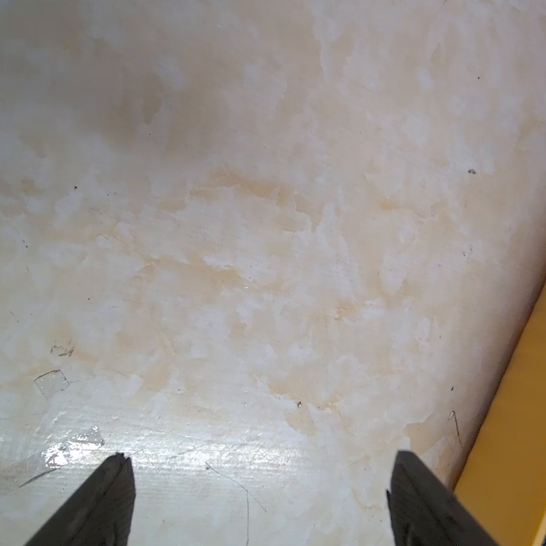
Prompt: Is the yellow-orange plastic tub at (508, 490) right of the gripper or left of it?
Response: Right

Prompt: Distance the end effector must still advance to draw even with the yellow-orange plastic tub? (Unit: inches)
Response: 4.0 inches

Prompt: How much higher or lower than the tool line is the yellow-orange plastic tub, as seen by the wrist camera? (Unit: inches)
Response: 6.1 inches down

